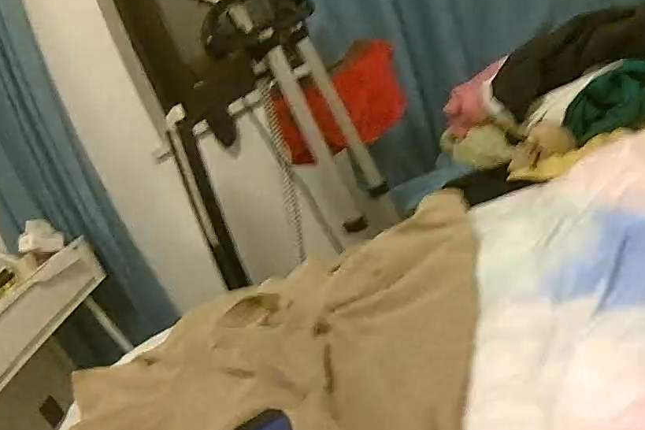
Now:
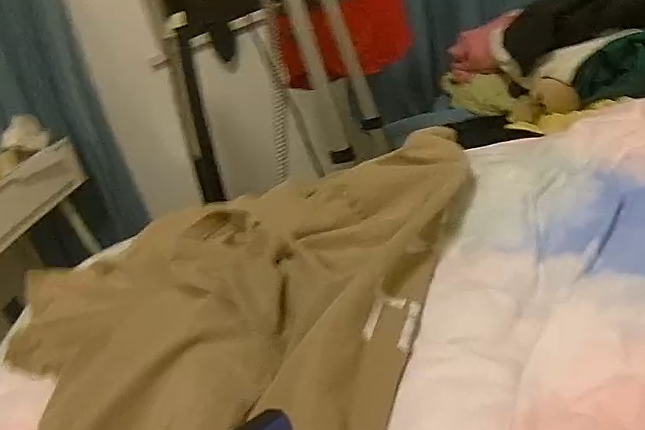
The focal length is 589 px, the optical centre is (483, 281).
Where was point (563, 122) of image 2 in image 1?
[562, 164]
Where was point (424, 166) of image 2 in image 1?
[439, 229]
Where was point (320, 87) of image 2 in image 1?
[323, 161]
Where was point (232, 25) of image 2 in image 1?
[230, 110]
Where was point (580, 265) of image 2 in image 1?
[594, 303]
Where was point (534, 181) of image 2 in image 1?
[542, 229]
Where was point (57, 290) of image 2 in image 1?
[102, 387]
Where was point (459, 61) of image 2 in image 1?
[454, 116]
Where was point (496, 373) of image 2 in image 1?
[530, 412]
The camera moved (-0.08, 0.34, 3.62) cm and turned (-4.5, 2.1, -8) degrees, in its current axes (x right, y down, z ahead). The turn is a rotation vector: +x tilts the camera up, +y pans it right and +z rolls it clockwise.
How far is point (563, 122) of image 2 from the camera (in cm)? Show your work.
Match in image 1: (562, 164)
Lens distortion: small
Without the rotation = (562, 164) rotated by (4.5, -2.1, 8) degrees = (560, 127)
Shift in y = 127 - 122 = 5 px, too small to triangulate
Depth by eye ~ 109.3 cm
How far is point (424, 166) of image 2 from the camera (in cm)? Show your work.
Match in image 1: (439, 229)
Lens distortion: small
Without the rotation = (439, 229) rotated by (4.5, -2.1, 8) degrees = (428, 175)
Shift in y = 175 - 166 = 9 px, too small to triangulate
Depth by eye ~ 50.9 cm
